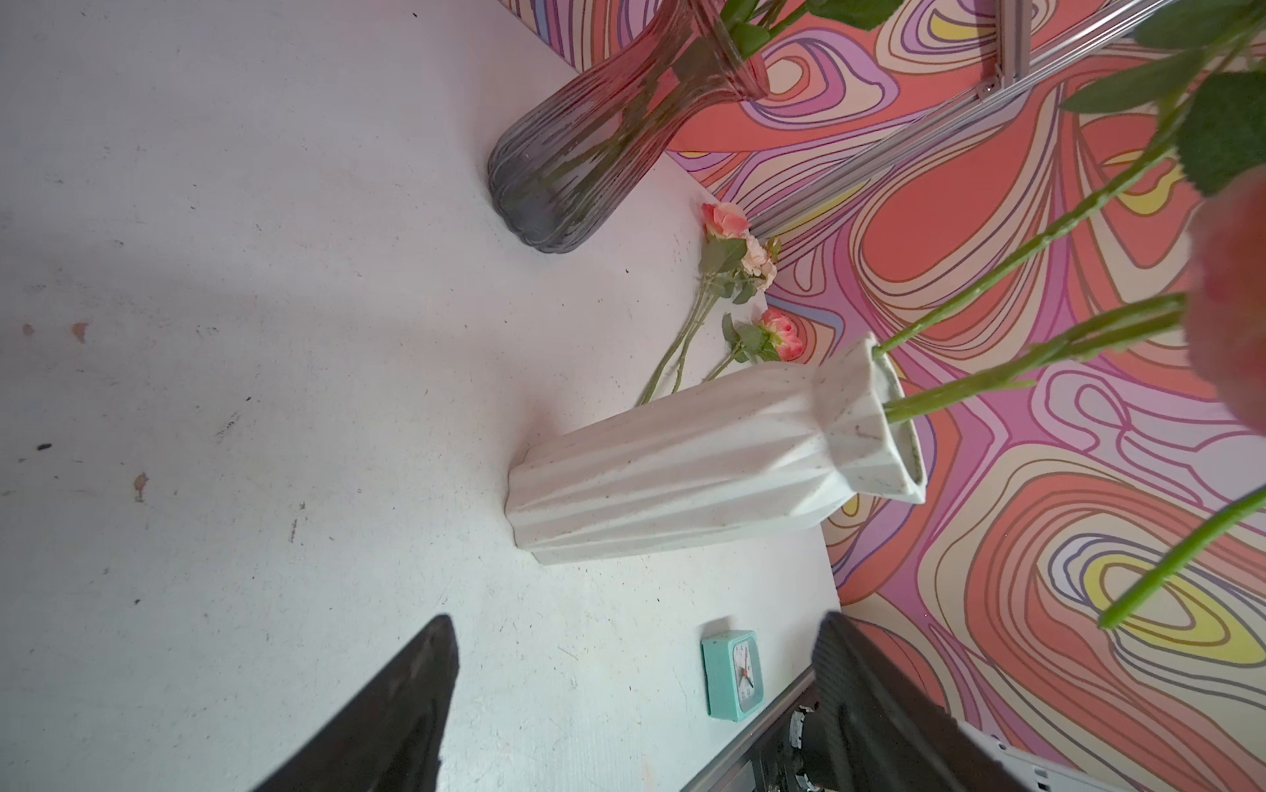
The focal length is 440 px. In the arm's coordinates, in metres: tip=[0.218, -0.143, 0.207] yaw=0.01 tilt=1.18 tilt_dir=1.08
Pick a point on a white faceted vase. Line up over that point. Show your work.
White faceted vase: at (740, 457)
Going straight down, the gripper lands at: (310, 644)
Error right in the image: about 0.095 m
Error up in the image: about 0.068 m
Image right, in the arm's axes = (cos(yaw), sin(yaw)) = (cos(0.01), sin(0.01)) = (1.000, 0.010)
Image up, in the arm's axes = (-sin(yaw), cos(yaw)) = (-0.010, 1.000)
Move = error right * image right + error up * image up = 0.095 * (1.000, 0.010) + 0.068 * (-0.010, 1.000) = (0.094, 0.069) m
Goal = tip + move = (0.218, -0.143) + (0.094, 0.069) = (0.312, -0.074) m
Length of the move = sqrt(0.094^2 + 0.069^2) = 0.117 m
Already lined up (within 0.02 m)? 0.117 >= 0.02, so no
